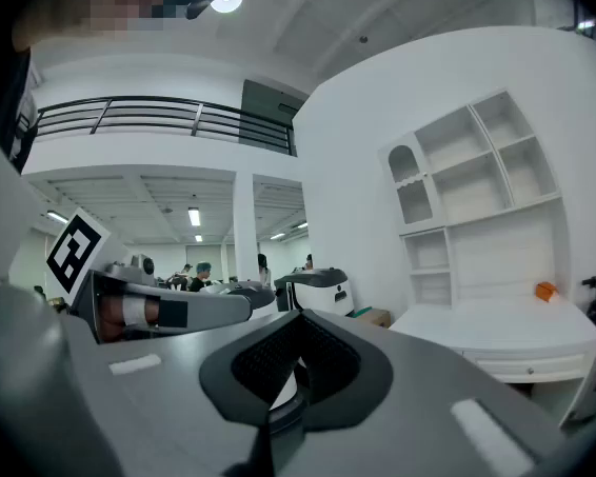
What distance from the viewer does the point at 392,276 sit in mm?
1128

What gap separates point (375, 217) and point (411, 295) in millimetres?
681

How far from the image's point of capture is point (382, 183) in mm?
1164

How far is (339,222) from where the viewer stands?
5.260 ft

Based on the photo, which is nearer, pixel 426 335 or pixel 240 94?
pixel 426 335

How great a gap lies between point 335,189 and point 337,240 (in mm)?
555

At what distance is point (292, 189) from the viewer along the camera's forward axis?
2.795m

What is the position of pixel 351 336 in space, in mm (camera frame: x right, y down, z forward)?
(27, 52, 73)

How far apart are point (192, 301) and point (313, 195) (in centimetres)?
197.4

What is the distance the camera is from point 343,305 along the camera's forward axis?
1.252 metres

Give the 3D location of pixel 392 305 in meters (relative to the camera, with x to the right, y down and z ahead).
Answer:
(0.756, 0.550, 1.110)

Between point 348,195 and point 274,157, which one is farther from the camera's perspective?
point 274,157

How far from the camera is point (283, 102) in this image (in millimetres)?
3437

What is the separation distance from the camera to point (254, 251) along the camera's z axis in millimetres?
1730

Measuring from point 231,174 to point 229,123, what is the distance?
3.101ft

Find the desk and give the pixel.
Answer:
(512, 332)

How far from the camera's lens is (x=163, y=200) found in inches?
95.54
